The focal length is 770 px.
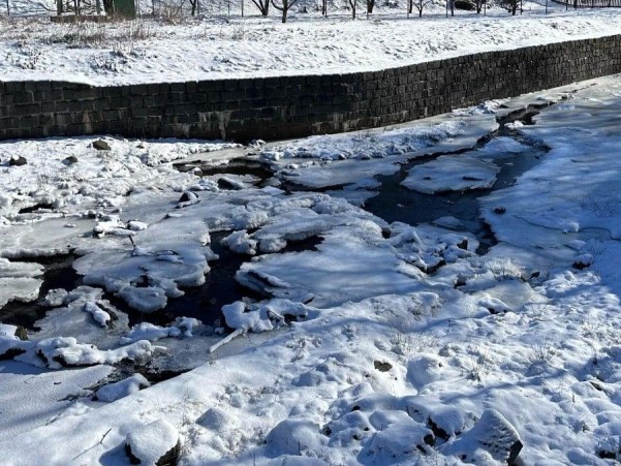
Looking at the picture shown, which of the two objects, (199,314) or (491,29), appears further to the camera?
(491,29)

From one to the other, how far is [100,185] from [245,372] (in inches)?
219

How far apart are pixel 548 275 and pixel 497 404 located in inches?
105

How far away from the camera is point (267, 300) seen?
6.52 metres

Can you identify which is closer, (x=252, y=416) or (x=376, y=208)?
(x=252, y=416)

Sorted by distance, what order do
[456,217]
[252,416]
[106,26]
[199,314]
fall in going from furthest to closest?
[106,26] > [456,217] > [199,314] > [252,416]

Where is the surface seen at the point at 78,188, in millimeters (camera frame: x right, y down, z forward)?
(-2911, -558, 9769)

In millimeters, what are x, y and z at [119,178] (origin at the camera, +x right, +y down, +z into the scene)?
(-2551, -732, 10385)

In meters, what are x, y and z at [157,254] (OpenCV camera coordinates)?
(-1.48, 0.21, 7.53)

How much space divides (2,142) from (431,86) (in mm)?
8199

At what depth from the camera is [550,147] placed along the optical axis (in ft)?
40.5

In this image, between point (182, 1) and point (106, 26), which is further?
point (182, 1)

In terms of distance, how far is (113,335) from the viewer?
5900mm

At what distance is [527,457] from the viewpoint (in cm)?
424

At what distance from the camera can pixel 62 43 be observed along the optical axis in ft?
43.5

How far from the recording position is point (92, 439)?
14.1ft

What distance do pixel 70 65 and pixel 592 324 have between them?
9604 millimetres

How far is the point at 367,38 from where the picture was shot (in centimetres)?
1671

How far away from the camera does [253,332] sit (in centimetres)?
586

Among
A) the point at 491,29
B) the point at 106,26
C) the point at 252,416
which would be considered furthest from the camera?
the point at 491,29

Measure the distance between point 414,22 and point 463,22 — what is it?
1495 mm

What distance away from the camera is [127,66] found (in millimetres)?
12865

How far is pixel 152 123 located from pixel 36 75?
182cm
